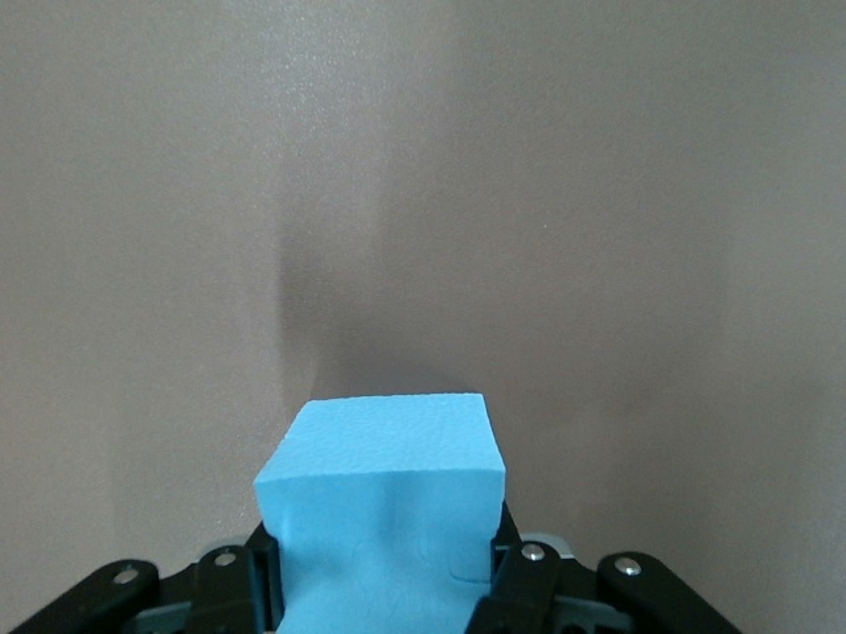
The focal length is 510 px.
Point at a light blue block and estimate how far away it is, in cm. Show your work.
Pixel: (380, 492)
Opposite edges: (261, 513), (500, 513)
Size in the image = 500 − 261 = 239 px
Actual size ≈ 5.7 cm
Depth = focal length × actual size ÷ size in the image = 510 × 5.7 ÷ 239 = 12.2 cm
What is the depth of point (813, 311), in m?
0.174
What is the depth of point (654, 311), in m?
0.174
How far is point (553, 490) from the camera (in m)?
0.185
